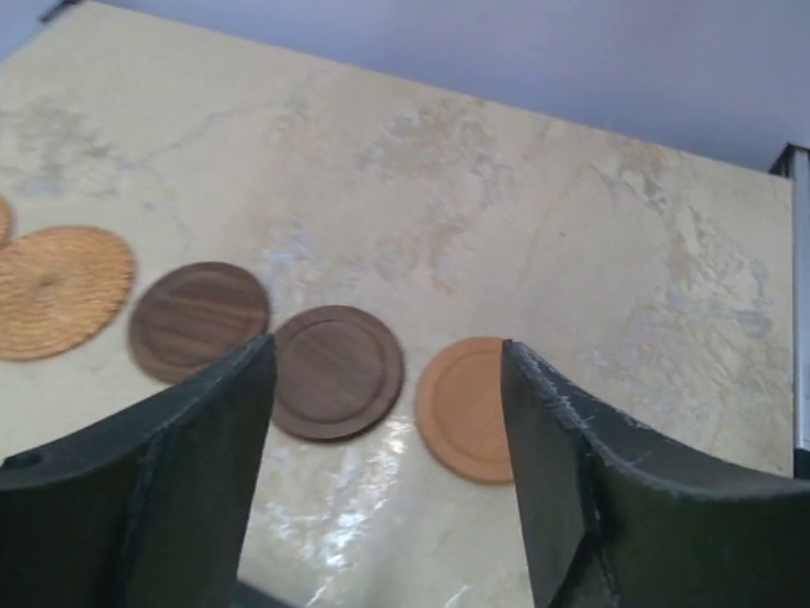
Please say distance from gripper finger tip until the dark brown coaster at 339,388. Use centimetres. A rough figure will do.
20 centimetres
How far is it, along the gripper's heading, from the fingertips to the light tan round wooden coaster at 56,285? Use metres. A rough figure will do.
0.16 metres
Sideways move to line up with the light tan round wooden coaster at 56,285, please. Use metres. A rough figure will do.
left 0.24 metres
